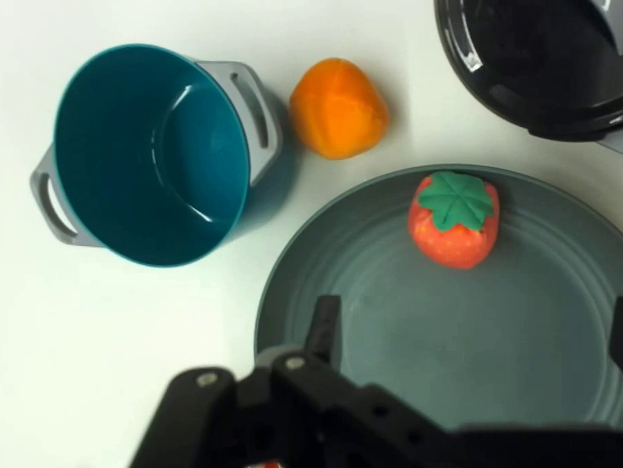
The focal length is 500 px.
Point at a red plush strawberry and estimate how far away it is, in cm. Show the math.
Location: (455, 204)
Opposite edges: (445, 265), (462, 174)
Size in pixels = √((462 - 445)² + (265 - 174)²) = 93 px
Physical size ≈ 5.0 cm
Distance = focal length · physical size / size in pixels = 500 · 5.0 / 93 = 26.9 cm
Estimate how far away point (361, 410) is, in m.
0.091
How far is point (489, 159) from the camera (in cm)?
30.2
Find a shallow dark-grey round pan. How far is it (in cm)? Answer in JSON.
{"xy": [476, 340], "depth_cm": 32.3}
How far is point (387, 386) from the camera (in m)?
0.343
